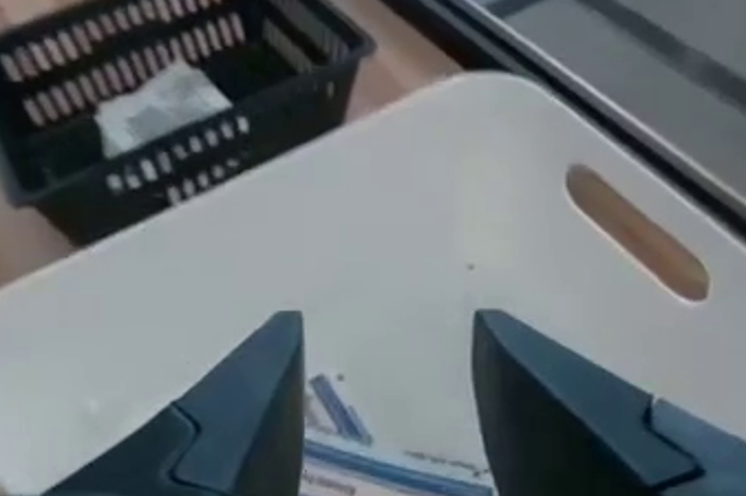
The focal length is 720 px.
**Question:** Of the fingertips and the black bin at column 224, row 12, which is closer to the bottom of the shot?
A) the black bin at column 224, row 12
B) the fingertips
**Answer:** B) the fingertips

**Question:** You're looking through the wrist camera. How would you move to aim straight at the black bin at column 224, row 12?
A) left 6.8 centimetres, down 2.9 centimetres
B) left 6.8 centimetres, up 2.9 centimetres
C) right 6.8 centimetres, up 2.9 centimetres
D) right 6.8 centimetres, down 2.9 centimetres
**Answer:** B) left 6.8 centimetres, up 2.9 centimetres

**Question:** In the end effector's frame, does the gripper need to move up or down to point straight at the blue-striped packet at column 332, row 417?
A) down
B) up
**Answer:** A) down

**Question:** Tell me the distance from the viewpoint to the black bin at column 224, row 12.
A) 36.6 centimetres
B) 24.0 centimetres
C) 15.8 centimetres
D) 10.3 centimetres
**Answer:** A) 36.6 centimetres

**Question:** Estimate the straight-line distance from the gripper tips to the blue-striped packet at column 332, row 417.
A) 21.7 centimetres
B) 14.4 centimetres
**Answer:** B) 14.4 centimetres

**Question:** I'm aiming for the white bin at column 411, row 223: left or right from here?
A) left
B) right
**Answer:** B) right

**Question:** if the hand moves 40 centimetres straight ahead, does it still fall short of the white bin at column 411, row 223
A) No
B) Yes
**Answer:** A) No

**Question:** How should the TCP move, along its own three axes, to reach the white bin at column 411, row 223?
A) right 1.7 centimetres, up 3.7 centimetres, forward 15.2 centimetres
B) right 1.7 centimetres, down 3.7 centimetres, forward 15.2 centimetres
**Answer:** B) right 1.7 centimetres, down 3.7 centimetres, forward 15.2 centimetres

